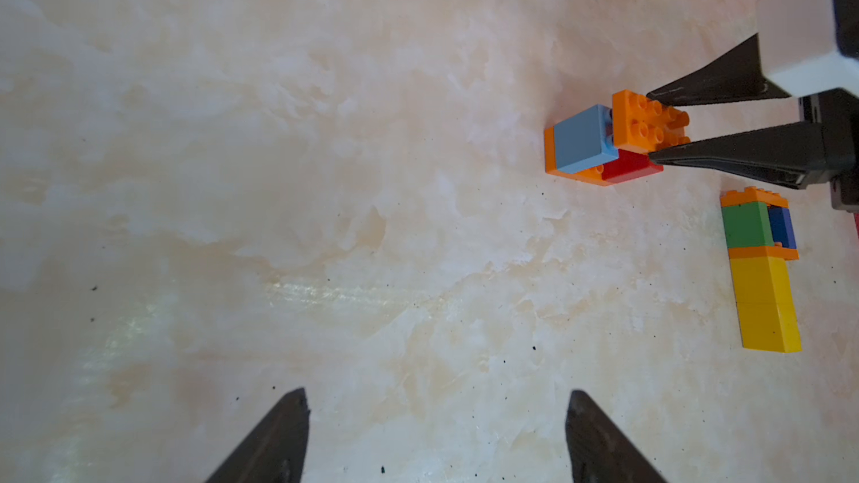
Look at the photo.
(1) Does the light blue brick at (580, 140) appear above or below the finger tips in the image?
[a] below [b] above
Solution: [b]
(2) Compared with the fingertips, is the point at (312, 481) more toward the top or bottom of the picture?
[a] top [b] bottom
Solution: [b]
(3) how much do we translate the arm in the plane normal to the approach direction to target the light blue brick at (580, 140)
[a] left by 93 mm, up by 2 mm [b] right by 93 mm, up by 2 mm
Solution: [b]
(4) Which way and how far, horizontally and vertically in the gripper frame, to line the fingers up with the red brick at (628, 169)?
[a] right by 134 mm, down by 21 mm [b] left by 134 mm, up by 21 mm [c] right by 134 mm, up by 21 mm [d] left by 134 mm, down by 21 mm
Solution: [a]
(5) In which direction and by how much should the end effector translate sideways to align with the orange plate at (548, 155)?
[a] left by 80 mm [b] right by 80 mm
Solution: [b]
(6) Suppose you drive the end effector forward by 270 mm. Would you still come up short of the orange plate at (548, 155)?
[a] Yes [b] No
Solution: [b]
